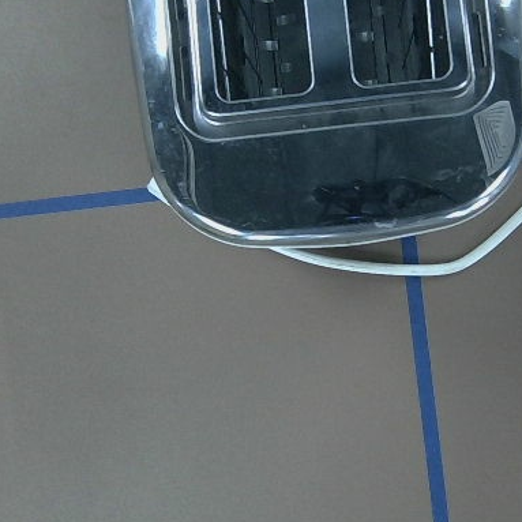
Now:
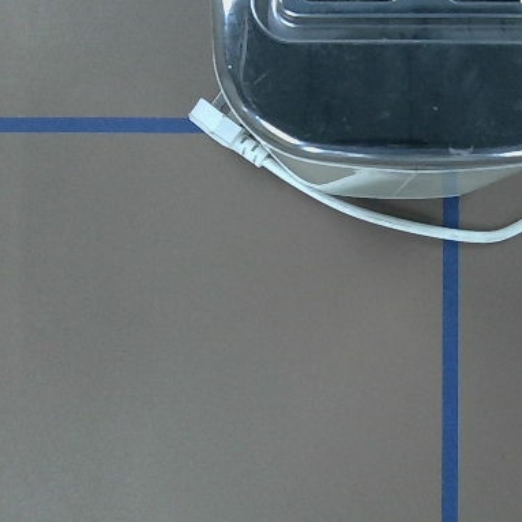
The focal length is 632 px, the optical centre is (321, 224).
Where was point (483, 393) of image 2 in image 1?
[460, 418]
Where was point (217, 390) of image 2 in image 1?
[206, 446]
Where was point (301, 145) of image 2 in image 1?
[239, 234]
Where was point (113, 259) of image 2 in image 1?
[92, 331]
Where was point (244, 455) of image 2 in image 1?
[239, 506]
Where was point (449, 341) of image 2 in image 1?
[422, 372]
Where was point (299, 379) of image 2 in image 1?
[283, 426]
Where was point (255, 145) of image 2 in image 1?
hidden
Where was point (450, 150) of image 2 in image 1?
[376, 224]
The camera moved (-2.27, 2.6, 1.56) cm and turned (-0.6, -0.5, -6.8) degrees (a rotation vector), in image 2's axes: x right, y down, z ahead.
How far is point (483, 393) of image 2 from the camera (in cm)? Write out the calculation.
Match in image 1: (460, 418)
Lens distortion: small
With the camera's turn undone = (460, 418) rotated by (0.6, 0.5, 6.8) degrees = (442, 427)
Parallax in x = 442 - 483 = -41 px
Pixels from centre = 442 - 321 = 121 px
Depth = (focal length * move right - pixels from centre * move ahead) / parallax = (632 * (-2.27) - 121 * 1.56) / (-41) = (-1434.64 - 188.76) / (-41) = -1623.4 / (-41) = 39.6 cm
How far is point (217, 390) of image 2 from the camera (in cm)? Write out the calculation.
Match in image 1: (206, 446)
Lens distortion: small
With the camera's turn undone = (206, 446) rotated by (0.6, 0.5, 6.8) degrees = (187, 423)
Parallax in y = 423 - 390 = 33 px
Pixels from centre = 423 - 224 = 199 px
Depth = (focal length * move down - pixels from centre * move ahead) / parallax = (632 * 2.6 - 199 * 1.56) / 33 = (1643.2 - 310.44) / 33 = 1332.76 / 33 = 40.4 cm
